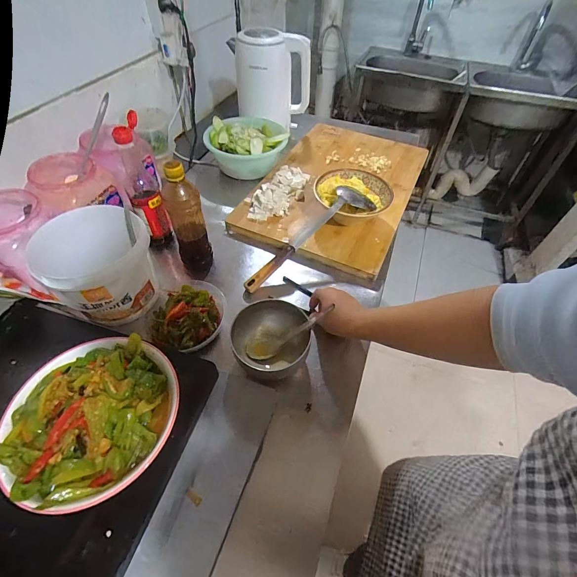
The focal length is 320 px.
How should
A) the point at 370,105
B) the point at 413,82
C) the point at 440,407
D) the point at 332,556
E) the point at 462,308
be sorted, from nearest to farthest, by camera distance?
the point at 462,308 → the point at 332,556 → the point at 440,407 → the point at 413,82 → the point at 370,105

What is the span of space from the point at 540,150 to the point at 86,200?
2.00m

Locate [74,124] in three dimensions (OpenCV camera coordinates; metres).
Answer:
(-0.460, -0.354, 0.685)

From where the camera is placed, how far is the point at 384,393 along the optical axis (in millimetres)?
1243

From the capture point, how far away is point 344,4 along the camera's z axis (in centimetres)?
153.7

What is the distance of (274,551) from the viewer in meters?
0.67

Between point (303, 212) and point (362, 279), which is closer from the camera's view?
point (362, 279)

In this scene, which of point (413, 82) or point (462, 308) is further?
point (413, 82)

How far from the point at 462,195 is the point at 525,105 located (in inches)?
18.88

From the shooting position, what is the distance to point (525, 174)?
1687mm

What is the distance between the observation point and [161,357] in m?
0.43

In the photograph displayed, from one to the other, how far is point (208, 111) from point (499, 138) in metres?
1.41

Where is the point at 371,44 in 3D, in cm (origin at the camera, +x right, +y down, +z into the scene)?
(42.2, -124.0, 161.3)

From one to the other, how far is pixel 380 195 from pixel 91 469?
695 millimetres

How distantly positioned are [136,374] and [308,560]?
615 mm

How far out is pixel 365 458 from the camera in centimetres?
117.6

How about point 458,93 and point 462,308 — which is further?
point 458,93

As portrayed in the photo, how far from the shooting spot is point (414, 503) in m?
0.54

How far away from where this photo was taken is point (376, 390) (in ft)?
4.09

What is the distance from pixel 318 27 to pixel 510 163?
1.21 m

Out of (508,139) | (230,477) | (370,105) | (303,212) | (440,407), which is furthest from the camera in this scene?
(370,105)

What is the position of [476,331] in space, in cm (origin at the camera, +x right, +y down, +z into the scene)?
(21.3, 4.9, 35.9)

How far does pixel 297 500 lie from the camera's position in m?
0.74
